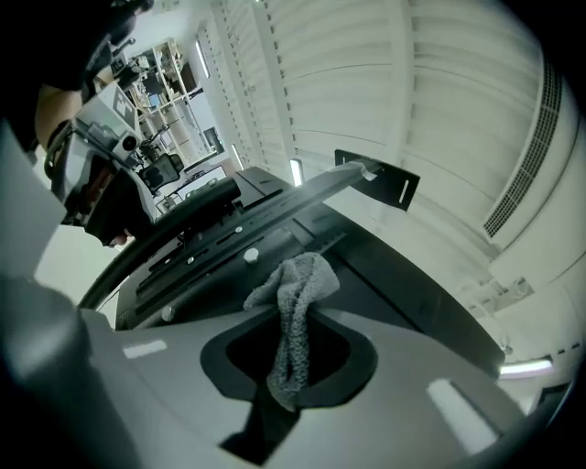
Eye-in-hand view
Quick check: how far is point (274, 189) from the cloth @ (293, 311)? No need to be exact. About 44cm
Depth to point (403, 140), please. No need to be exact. About 84cm
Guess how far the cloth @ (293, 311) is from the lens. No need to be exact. About 9cm
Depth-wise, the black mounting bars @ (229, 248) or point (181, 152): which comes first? The black mounting bars @ (229, 248)
